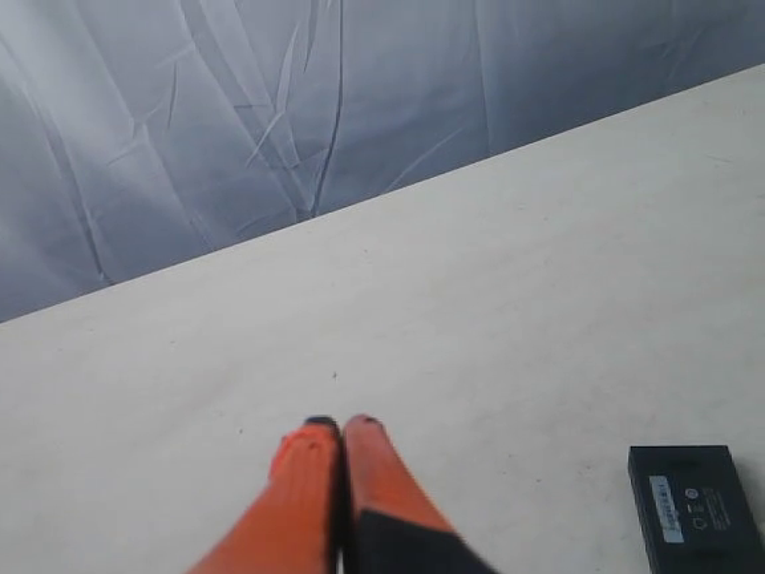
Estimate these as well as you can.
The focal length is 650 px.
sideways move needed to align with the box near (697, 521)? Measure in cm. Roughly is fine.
19 centimeters to the right, more or less.
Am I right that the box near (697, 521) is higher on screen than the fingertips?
No.
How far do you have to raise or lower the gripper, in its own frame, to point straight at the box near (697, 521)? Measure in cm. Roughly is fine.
Go 17 centimeters down.
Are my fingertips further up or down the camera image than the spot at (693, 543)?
In the camera image, the fingertips appear further up.
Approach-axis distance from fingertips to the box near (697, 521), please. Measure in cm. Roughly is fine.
Around 19 centimeters forward.
